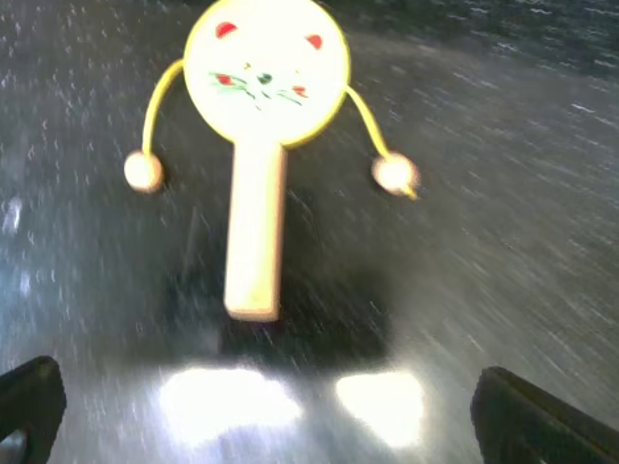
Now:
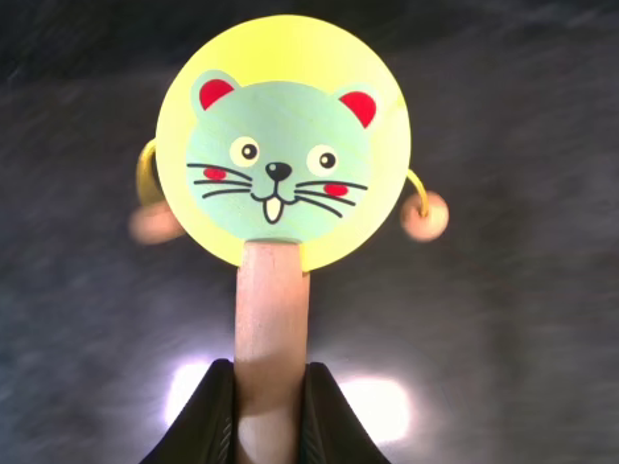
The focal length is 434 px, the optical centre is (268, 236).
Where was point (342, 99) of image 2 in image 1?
moved
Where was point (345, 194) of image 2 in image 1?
moved
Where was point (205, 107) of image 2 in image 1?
moved
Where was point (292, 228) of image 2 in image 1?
moved
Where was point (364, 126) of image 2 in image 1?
moved
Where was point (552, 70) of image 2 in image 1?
out of view
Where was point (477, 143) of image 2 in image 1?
out of view
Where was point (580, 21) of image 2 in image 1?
out of view
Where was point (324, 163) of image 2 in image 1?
moved
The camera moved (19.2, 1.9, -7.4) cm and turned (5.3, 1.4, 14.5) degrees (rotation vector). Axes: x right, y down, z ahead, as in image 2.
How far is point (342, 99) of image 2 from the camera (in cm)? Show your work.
In image 1: it moved, so can't triangulate
Depth by eye ≈ 8.3 cm
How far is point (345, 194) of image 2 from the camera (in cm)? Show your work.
In image 1: it moved, so can't triangulate
Depth by eye ≈ 8.4 cm
